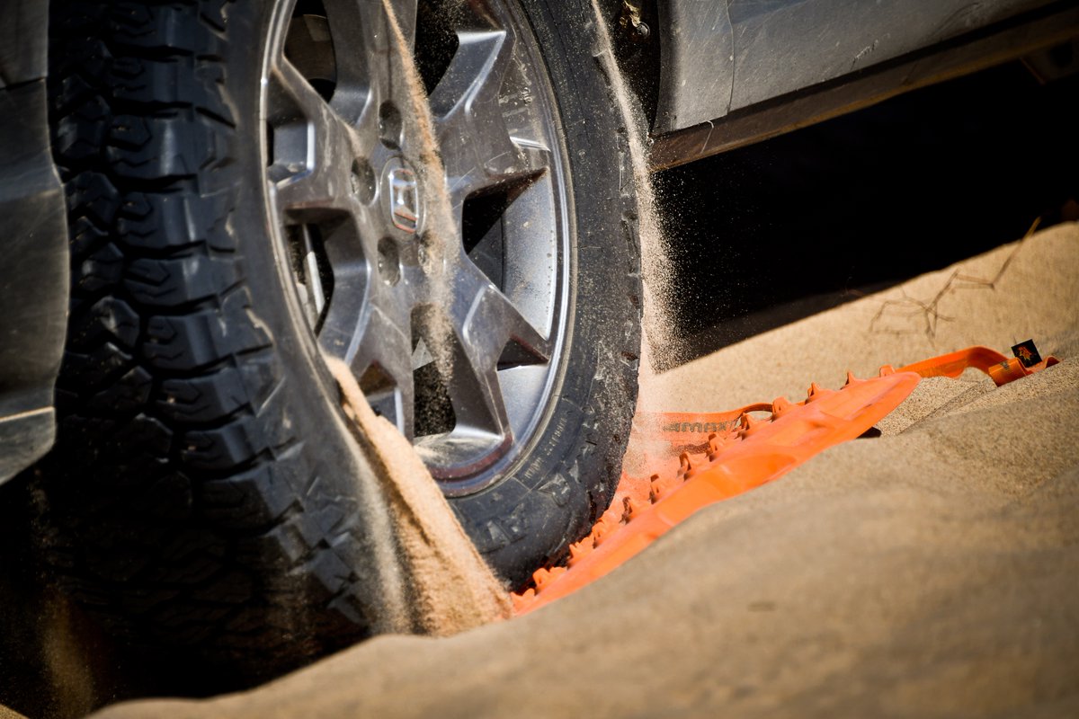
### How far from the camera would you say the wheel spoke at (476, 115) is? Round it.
The camera is 1.3 meters from the wheel spoke at (476, 115).

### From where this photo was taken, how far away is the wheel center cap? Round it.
I'd estimate 1.2 meters.

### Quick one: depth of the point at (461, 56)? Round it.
It's roughly 1.3 meters from the lens.

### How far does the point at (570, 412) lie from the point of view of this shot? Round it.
The point at (570, 412) sits about 1.3 meters away.

